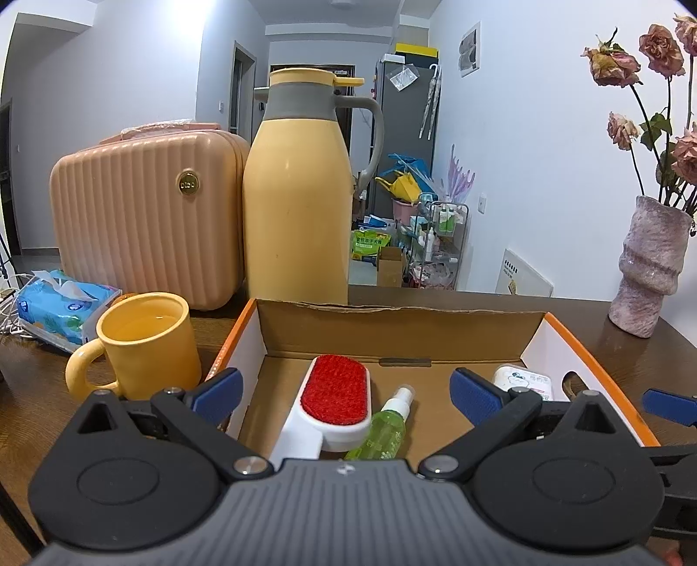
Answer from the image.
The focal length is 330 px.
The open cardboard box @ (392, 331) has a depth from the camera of 0.332 m.
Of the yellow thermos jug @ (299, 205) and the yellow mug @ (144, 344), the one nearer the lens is the yellow mug.
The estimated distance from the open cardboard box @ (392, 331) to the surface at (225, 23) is 3.324 m.
